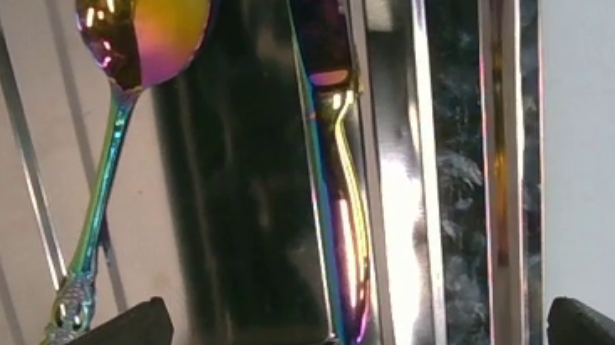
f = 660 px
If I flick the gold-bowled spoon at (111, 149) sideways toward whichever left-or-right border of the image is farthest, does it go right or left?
right
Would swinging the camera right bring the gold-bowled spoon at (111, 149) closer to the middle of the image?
no
